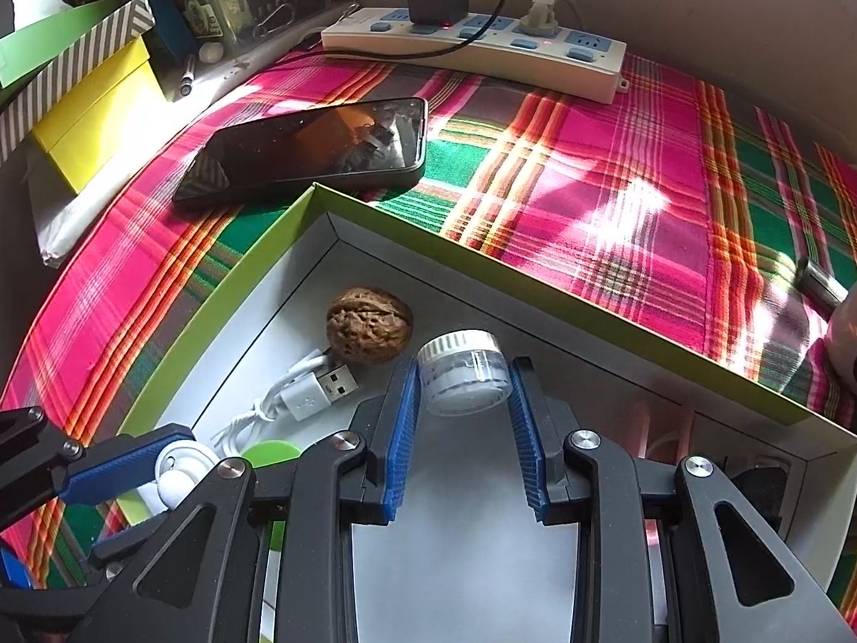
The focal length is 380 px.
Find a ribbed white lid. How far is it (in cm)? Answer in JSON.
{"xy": [460, 341], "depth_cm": 10.9}
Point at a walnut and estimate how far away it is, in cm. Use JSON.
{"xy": [368, 327], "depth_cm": 11.9}
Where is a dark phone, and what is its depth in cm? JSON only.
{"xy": [350, 146], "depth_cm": 19.3}
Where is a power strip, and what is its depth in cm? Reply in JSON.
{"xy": [574, 62], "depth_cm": 22.0}
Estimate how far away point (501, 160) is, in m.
0.195
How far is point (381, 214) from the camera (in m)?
0.133
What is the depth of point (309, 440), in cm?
11.9
